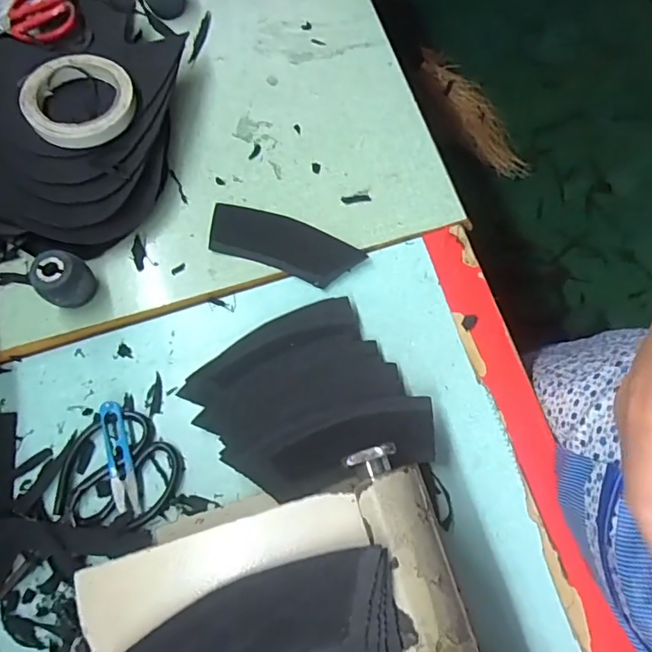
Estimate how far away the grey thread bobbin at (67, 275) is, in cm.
46.3
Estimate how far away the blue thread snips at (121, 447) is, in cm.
44.3
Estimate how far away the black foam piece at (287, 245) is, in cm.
50.0
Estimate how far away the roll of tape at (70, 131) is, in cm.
48.2
